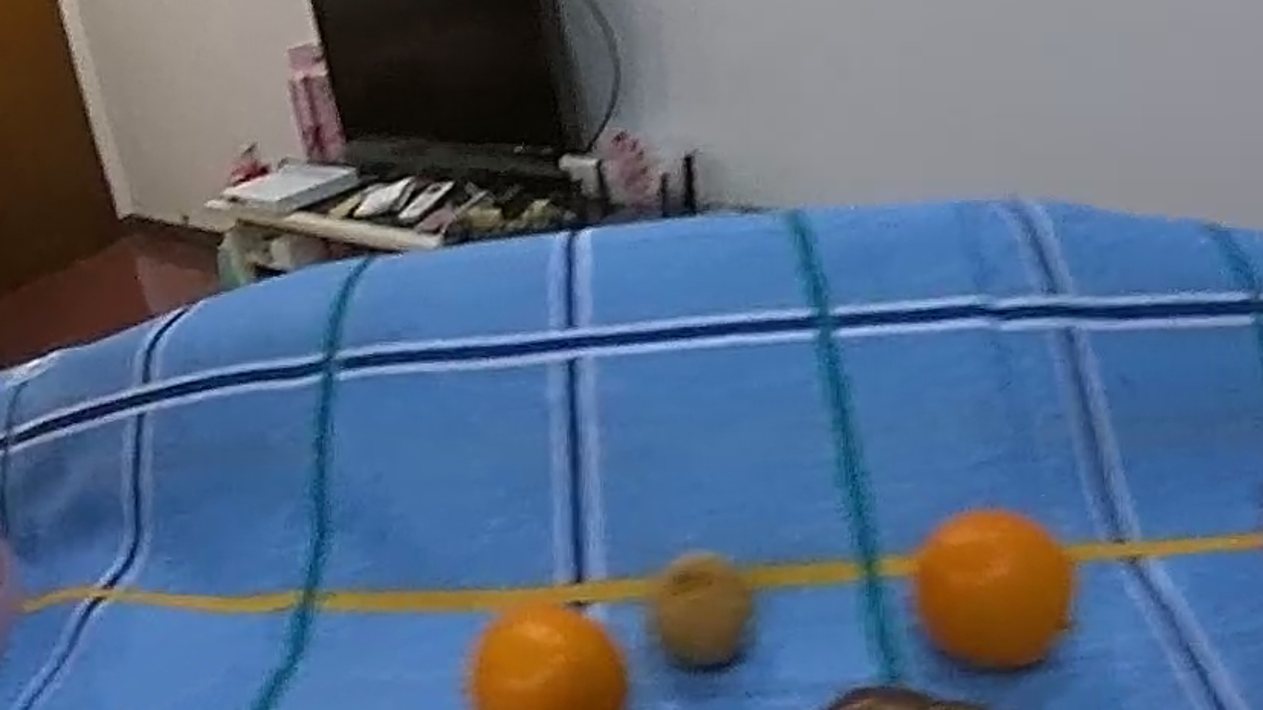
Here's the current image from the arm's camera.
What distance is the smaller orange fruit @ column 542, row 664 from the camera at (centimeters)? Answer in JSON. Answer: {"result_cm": 19.5}
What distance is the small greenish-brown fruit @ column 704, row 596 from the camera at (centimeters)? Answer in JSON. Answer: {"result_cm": 22.1}
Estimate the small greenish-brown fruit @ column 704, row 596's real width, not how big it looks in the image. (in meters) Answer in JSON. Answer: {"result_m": 0.024}
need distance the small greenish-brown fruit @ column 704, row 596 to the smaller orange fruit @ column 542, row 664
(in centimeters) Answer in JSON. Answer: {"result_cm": 4.8}
